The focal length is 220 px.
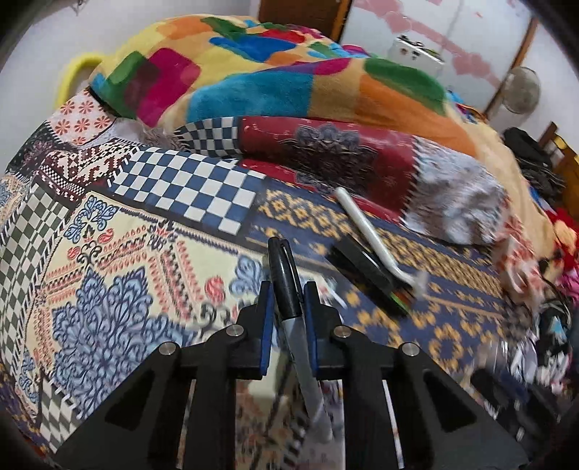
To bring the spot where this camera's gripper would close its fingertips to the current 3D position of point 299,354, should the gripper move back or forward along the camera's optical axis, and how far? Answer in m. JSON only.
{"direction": "back", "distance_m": 0.026}

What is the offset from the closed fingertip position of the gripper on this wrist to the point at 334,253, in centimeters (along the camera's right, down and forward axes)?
(3.2, -2.0, 2.5)

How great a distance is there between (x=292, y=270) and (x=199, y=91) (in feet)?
0.955

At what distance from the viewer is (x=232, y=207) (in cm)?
16.2

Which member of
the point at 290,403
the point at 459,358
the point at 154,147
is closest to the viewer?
the point at 290,403

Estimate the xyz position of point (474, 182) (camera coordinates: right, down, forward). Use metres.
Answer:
(0.239, -0.065, 0.207)

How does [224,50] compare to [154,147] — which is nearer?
[154,147]

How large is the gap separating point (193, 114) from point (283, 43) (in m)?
0.284

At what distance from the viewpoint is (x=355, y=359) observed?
6.3cm

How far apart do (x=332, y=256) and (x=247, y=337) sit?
0.306 ft

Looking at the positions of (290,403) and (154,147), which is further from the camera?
(154,147)

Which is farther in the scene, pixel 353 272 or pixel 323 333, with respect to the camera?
pixel 353 272

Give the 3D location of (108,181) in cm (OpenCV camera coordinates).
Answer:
(-18.1, -5.1, 16.3)

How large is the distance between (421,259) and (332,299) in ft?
0.301

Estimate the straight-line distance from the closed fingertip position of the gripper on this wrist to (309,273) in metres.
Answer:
0.022

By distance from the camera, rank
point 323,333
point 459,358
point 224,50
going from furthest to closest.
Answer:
1. point 224,50
2. point 459,358
3. point 323,333

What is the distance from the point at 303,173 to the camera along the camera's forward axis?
25.6cm

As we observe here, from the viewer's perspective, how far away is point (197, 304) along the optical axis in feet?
0.404

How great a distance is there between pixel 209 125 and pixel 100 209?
171mm

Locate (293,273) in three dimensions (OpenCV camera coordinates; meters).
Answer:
(0.002, 0.023, 0.124)

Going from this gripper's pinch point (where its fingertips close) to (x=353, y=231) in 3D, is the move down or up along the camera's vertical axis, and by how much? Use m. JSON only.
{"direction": "up", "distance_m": 0.036}

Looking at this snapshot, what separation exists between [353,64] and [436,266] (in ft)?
0.835

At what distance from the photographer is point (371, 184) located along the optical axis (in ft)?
0.796

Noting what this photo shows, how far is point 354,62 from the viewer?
218 millimetres

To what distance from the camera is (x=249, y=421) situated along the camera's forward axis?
9.2 cm

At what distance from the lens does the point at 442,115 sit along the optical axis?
23.1 cm

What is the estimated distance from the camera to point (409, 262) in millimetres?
163
